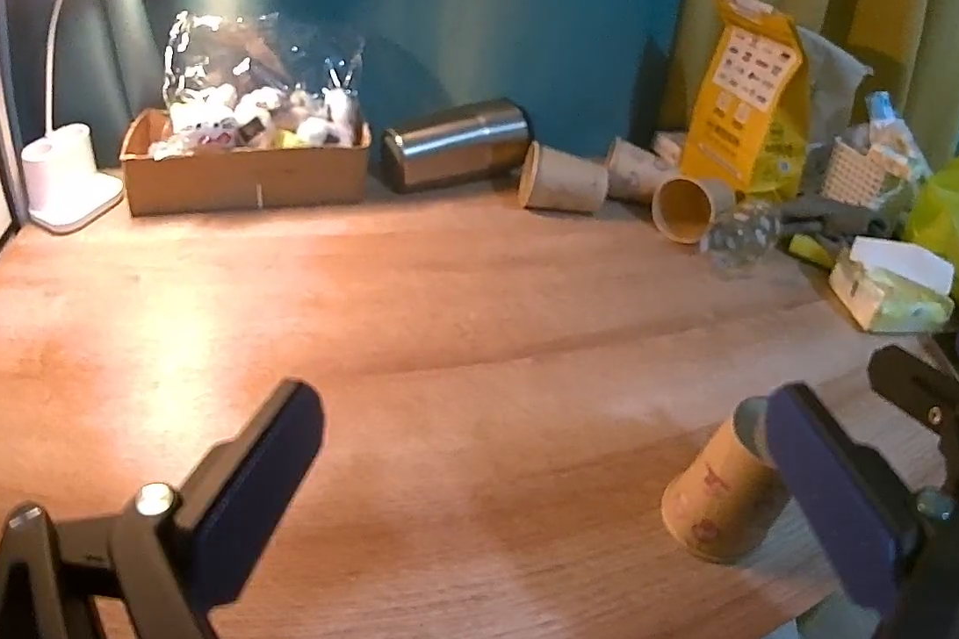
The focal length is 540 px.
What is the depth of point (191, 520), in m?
0.059
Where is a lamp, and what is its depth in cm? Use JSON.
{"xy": [76, 203], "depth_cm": 38.9}
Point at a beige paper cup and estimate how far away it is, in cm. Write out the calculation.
Position in the image: (554, 179)
Edge pixels: (521, 172), (606, 189)
Span in pixels = sqrt((606 - 521)**2 + (189 - 172)**2) = 87 px
Real span ~ 9.0 cm
Depth = focal length * real span / span in pixels = 540 * 9.0 / 87 = 55.9 cm
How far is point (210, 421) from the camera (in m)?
0.272
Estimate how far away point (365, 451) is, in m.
0.286
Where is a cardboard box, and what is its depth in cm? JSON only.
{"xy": [315, 175], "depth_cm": 48.7}
